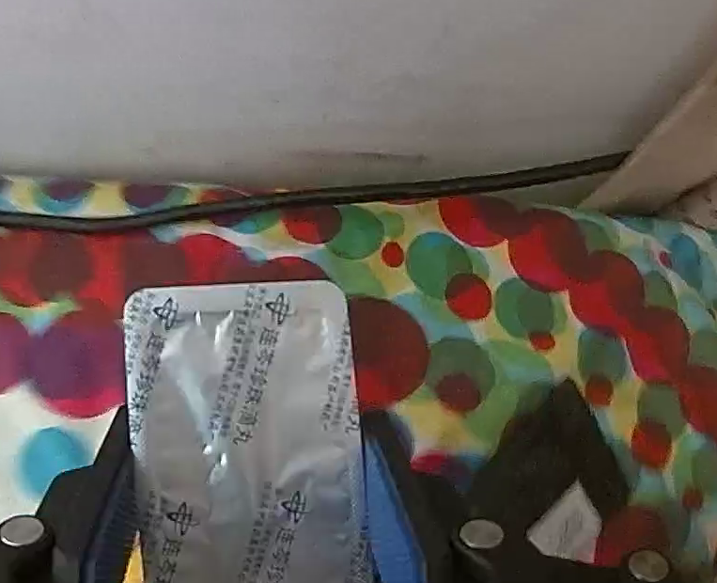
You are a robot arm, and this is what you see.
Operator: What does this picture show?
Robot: It shows a gripper with a foil packet between its fingers, over a colourful dotted cloth.
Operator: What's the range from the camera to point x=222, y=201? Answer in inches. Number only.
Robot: 7
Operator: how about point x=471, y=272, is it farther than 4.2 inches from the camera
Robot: Yes.
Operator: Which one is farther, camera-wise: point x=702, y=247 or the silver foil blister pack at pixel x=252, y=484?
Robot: point x=702, y=247
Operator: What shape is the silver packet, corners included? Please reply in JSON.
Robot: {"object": "silver packet", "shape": "rectangle", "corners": "rounded"}
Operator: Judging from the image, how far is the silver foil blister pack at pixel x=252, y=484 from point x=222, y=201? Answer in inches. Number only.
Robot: 4
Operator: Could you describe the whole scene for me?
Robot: A silver foil packet printed with dark Chinese characters sits between two black gripper fingers with blue inner pads. Behind it is a white fabric covered in overlapping red, green, blue and yellow dots, with a black object lying on it at the right. A dark cable runs across the top of the fabric in front of a plain pale surface.
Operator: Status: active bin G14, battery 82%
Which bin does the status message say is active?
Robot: Bin G14
